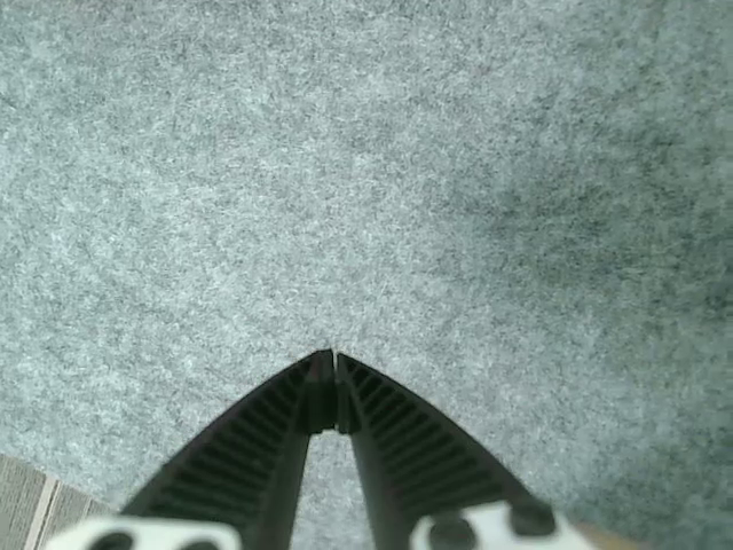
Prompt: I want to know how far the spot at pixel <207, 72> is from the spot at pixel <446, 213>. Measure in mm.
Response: ~112 mm

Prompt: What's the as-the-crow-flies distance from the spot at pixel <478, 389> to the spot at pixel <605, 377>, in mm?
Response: ~49 mm

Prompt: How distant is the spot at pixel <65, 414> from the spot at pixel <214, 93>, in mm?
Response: ~162 mm

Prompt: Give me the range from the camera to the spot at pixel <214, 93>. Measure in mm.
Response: ~211 mm

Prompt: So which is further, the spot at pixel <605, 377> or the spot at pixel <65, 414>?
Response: the spot at pixel <65, 414>

